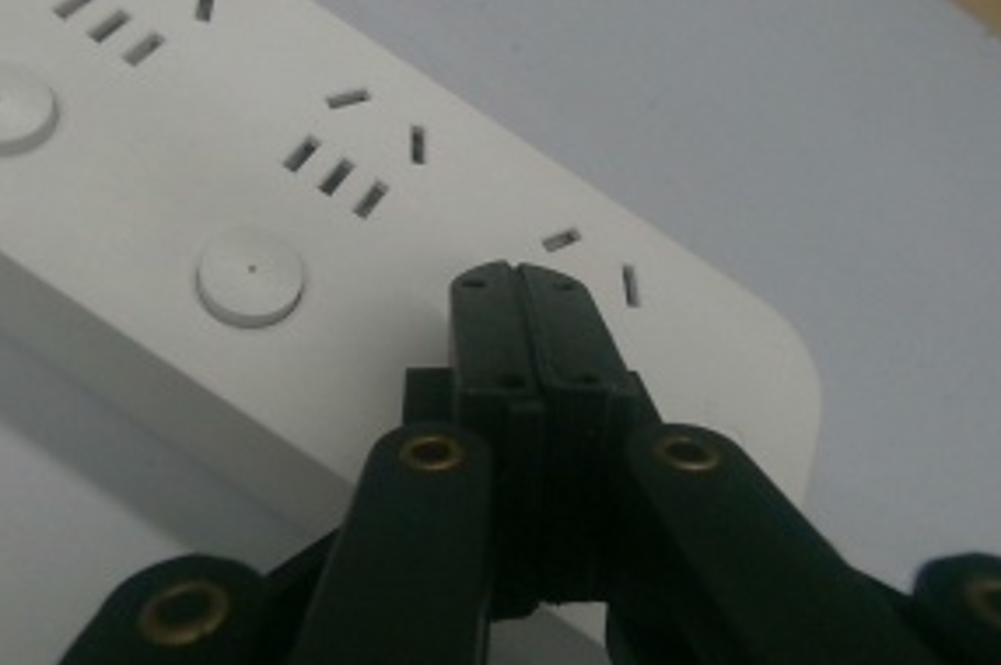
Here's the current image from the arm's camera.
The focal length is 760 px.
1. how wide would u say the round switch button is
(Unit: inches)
0.6
